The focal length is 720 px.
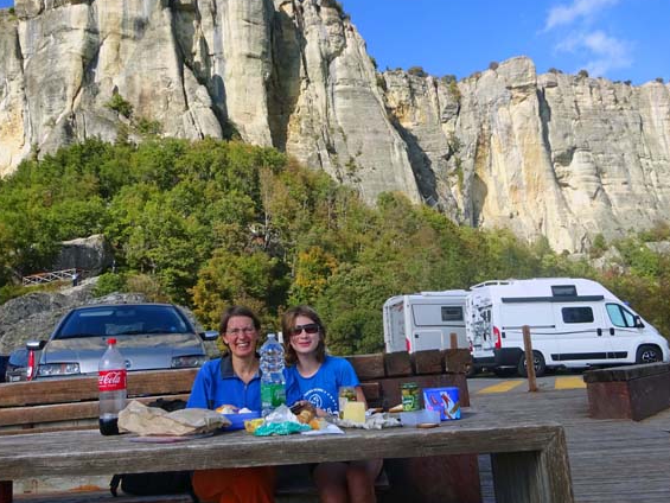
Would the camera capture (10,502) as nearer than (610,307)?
Yes

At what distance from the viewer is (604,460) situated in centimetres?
575

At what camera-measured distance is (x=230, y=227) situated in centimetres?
5371

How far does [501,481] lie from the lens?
2.97 m

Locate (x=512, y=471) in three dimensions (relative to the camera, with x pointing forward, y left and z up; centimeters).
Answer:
(278, -68, -85)

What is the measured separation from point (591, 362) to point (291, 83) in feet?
197

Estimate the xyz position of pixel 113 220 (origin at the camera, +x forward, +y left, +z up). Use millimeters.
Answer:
(54339, 16983, 2406)

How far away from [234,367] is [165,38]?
2629 inches

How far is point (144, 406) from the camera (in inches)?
108

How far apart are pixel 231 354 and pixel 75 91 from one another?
67133 mm

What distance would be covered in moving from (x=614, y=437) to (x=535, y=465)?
501cm

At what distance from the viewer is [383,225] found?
64.5 metres

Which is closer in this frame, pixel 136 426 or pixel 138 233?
pixel 136 426

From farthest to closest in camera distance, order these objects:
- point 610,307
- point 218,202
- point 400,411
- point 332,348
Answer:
point 218,202, point 332,348, point 610,307, point 400,411

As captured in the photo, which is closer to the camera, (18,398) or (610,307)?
(18,398)

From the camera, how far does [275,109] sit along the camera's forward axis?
74.5m

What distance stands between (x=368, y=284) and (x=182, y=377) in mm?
45568

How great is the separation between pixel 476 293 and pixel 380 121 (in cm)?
5577

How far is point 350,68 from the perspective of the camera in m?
76.2

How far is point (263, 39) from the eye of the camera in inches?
2767

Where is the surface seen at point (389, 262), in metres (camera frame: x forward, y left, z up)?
(56.78, -4.29, -0.89)

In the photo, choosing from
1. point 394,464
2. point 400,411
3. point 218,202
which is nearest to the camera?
point 400,411

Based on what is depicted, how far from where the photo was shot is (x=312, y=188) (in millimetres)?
65380
